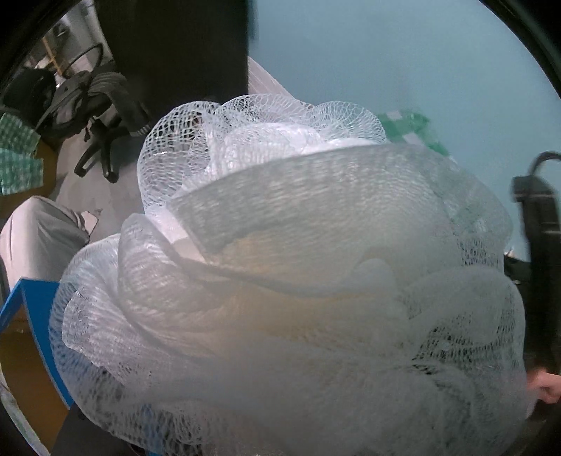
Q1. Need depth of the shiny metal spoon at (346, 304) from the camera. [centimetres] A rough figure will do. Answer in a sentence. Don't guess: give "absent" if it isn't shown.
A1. absent

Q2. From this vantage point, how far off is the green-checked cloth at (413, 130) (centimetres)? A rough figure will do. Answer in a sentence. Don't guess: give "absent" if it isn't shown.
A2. Seen from the camera, the green-checked cloth at (413, 130) lies at a depth of 28 cm.

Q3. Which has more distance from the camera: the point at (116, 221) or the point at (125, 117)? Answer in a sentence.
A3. Of the point at (125, 117) and the point at (116, 221), the more distant from the viewpoint is the point at (116, 221).

